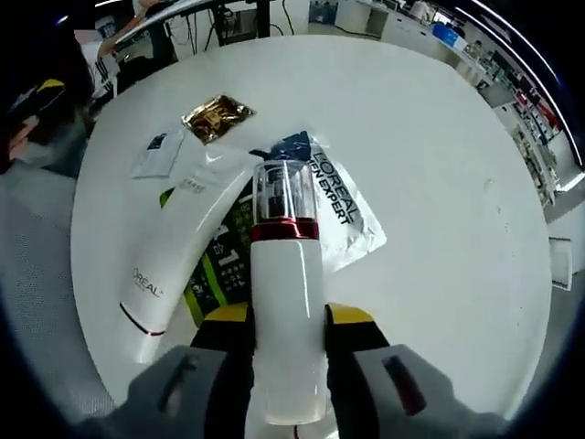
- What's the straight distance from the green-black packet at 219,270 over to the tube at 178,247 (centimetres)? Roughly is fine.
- Roughly 3 cm.
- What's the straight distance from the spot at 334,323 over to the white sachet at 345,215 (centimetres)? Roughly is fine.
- Roughly 8 cm.
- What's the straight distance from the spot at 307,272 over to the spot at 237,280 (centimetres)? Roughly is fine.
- Roughly 6 cm.
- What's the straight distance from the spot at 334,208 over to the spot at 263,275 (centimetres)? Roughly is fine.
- Roughly 8 cm.
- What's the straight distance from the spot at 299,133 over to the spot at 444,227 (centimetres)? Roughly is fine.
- Roughly 17 cm.
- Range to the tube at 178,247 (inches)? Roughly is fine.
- Its depth is about 4 in.
